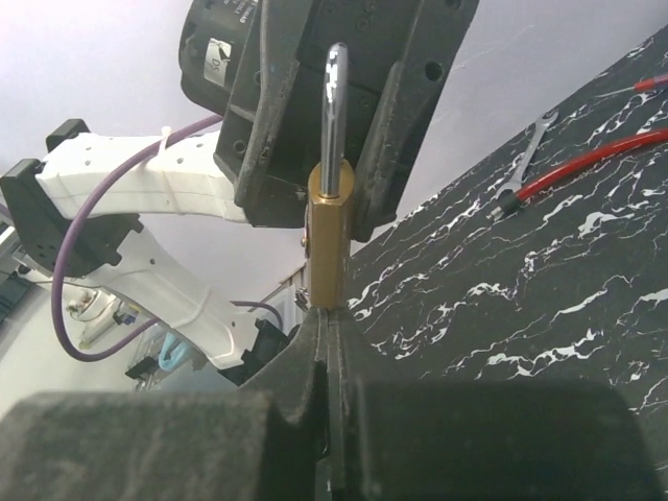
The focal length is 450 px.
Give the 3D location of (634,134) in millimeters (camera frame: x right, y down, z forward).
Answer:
(372, -144, 555)

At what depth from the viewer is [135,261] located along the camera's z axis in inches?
18.26

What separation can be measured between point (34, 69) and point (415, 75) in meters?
0.712

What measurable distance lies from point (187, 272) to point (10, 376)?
2.352 metres

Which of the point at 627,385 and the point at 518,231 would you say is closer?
the point at 627,385

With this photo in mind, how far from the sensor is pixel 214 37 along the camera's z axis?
25.7cm

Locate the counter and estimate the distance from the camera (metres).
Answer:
[572, 313], 0.455 metres

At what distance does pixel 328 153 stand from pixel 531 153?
0.621 metres

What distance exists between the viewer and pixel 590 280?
0.467 metres

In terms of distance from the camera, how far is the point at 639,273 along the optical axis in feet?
1.429

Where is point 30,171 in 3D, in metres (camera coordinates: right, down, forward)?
(-0.252, -0.065, 0.375)

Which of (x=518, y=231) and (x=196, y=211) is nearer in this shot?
(x=196, y=211)

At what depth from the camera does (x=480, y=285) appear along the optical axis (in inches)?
22.26

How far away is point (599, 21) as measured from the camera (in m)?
0.694

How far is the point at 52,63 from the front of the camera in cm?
66.3

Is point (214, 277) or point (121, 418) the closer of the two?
point (121, 418)

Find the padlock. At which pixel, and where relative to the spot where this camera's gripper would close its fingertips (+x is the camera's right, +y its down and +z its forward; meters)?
[329,240], offset (0.000, -0.023, -0.027)

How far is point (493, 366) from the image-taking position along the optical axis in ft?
1.561

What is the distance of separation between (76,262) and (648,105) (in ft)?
2.255
